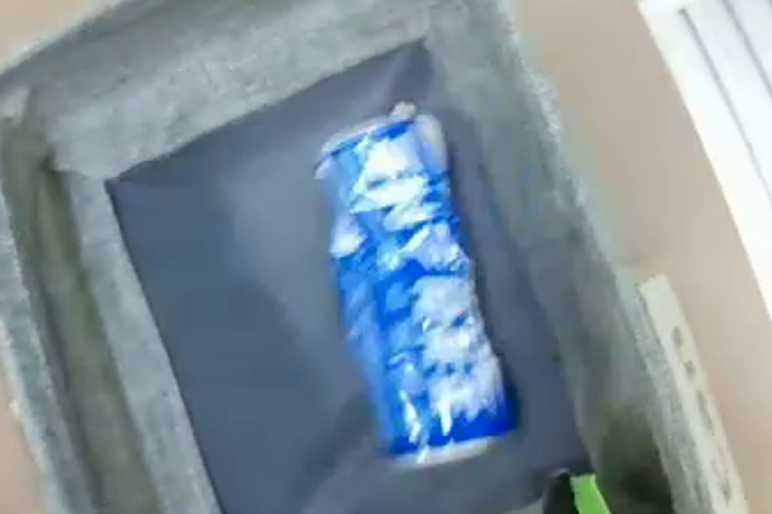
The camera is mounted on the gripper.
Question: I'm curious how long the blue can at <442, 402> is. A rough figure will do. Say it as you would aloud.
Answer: One hundred thirty-one millimetres.

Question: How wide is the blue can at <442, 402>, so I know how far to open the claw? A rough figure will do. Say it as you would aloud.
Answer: Fifty-two millimetres.

